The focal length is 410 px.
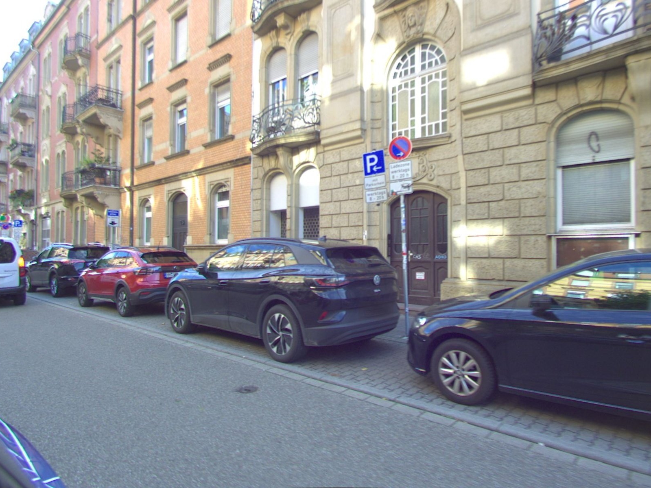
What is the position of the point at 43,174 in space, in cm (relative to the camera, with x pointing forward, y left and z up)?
(2905, 1963, 473)

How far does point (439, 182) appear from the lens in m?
8.25

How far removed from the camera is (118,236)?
62.5 feet

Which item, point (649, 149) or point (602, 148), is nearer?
point (649, 149)

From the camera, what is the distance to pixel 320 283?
15.8 feet

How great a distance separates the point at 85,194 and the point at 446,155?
17.3m

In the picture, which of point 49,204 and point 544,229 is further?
point 49,204

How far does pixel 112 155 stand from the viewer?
19.8 metres

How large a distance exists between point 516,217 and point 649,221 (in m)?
1.87

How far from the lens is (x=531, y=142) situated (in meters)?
6.86

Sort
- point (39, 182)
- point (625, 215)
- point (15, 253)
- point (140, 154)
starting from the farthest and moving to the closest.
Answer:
point (39, 182), point (140, 154), point (15, 253), point (625, 215)

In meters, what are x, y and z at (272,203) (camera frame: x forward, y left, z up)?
(12.06, 1.55, 1.15)

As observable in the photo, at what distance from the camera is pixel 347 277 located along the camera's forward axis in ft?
16.1

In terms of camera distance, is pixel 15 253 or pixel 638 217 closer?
pixel 638 217

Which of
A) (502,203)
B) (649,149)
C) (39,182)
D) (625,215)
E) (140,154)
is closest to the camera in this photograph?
(649,149)

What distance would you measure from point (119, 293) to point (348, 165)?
583 cm

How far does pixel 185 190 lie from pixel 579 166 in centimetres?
1271

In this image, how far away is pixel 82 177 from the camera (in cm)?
2291

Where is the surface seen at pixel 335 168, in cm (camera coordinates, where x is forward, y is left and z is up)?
(999, -25, 181)

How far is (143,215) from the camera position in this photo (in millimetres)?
18119

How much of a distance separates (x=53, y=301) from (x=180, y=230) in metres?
4.82

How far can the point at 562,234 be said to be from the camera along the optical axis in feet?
21.4

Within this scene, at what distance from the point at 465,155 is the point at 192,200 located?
10.3m
